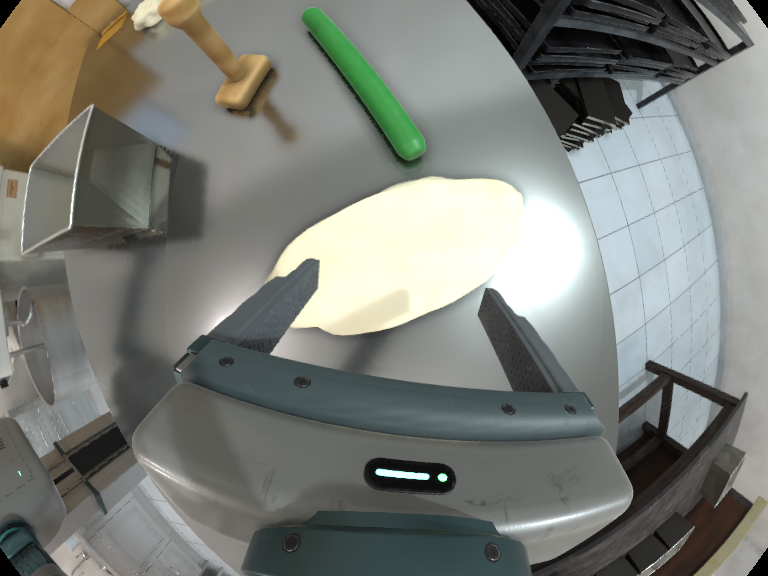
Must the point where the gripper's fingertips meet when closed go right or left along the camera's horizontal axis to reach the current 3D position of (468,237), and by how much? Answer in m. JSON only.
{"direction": "right", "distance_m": 0.078}

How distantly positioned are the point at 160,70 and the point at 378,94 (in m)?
0.45

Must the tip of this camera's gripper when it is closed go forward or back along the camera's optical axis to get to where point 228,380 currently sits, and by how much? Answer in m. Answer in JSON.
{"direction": "back", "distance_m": 0.144}

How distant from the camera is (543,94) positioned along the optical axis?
76.5 centimetres

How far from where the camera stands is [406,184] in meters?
0.29

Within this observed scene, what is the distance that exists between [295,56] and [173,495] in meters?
0.45

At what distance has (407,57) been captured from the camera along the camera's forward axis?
11.04 inches

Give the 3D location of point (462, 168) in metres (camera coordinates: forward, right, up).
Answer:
(0.294, 0.091, 0.138)

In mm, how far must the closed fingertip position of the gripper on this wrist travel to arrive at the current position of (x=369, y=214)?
117

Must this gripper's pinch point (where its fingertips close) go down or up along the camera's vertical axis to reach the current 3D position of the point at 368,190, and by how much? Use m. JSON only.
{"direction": "up", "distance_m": 0.109}

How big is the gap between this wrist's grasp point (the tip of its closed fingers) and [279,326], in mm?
99

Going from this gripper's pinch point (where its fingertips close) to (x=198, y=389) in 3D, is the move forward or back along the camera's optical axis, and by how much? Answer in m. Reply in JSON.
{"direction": "back", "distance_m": 0.151}

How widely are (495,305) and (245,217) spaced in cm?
29.2

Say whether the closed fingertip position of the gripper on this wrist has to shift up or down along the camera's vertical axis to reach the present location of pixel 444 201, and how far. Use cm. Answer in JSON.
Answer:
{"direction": "up", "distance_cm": 9.3}

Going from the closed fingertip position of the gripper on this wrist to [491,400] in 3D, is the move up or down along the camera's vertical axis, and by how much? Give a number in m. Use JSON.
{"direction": "down", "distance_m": 0.033}

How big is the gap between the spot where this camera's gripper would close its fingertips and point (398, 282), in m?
0.09

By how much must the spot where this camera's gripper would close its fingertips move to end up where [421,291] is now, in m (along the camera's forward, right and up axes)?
(0.086, 0.027, -0.004)

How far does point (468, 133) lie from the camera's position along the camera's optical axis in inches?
11.38

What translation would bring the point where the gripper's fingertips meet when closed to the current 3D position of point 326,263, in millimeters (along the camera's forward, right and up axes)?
(88, -75, 26)

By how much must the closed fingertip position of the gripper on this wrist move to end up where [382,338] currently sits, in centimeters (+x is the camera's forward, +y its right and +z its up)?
(10.5, -1.5, -5.7)
